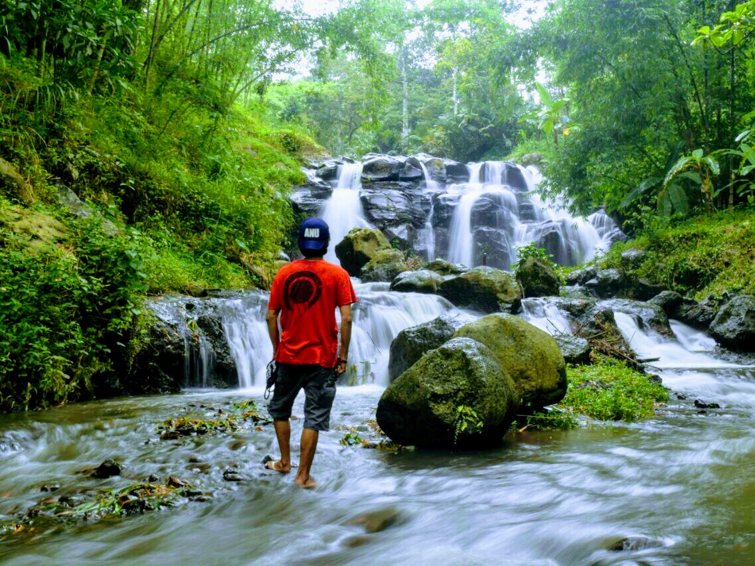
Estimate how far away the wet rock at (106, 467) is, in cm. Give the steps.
Endpoints: (90, 474), (121, 467)
Actual span ≈ 23.6 cm
Span in the image = √((121 - 90)² + (474 - 467)²) = 32 px
Focal length ≈ 560 px
Distance from the camera = focal length × actual span / span in the image = 560 × 23.6 / 32 = 413.0 cm
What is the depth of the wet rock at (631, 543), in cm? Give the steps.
Endpoints: (607, 545), (662, 542)
Actual span ≈ 26.2 cm
Span in the image = √((662 - 607)² + (545 - 542)²) = 55 px
Distance from the camera = focal length × actual span / span in the image = 560 × 26.2 / 55 = 266.8 cm
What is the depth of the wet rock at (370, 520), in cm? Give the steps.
Endpoints: (348, 523), (400, 513)
Actual span ≈ 32.6 cm
Span in the image = √((400 - 348)² + (523 - 513)²) = 53 px
Distance from the camera = focal length × actual span / span in the image = 560 × 32.6 / 53 = 344.5 cm
